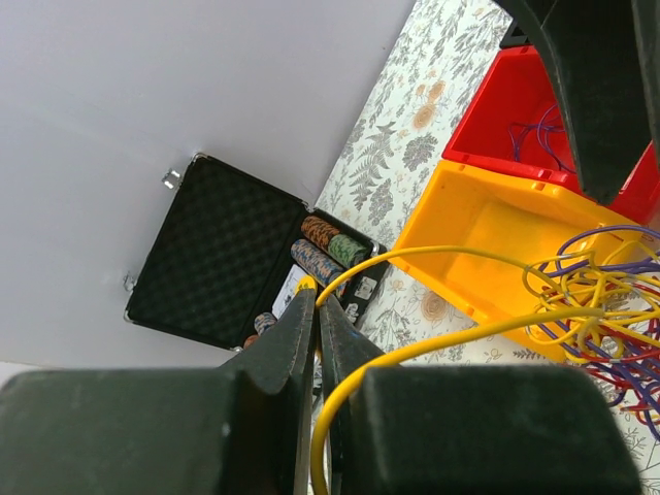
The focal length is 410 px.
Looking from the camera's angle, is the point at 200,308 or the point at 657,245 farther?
the point at 200,308

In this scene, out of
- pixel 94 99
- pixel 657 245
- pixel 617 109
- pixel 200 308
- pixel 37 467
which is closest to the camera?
pixel 37 467

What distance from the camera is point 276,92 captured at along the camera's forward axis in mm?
669

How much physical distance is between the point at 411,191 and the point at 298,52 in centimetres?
31.3

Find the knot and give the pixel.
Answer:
[608,309]

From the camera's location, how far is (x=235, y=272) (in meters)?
0.697

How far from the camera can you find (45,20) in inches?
20.21

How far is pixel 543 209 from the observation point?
352 millimetres

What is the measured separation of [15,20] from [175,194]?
282 millimetres

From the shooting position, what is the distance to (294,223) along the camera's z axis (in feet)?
2.294

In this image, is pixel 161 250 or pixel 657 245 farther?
pixel 161 250

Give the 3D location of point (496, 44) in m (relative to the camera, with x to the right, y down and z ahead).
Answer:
(0.225, -0.266, 0.516)

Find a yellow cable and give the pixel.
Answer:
(433,345)

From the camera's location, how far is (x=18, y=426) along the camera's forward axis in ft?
0.101

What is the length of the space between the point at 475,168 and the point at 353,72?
1.399 feet

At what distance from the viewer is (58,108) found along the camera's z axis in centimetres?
54.8

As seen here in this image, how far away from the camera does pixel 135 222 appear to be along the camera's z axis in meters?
0.640

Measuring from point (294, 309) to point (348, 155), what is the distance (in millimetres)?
641

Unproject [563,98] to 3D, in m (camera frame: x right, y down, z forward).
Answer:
(0.106, -0.067, 0.176)
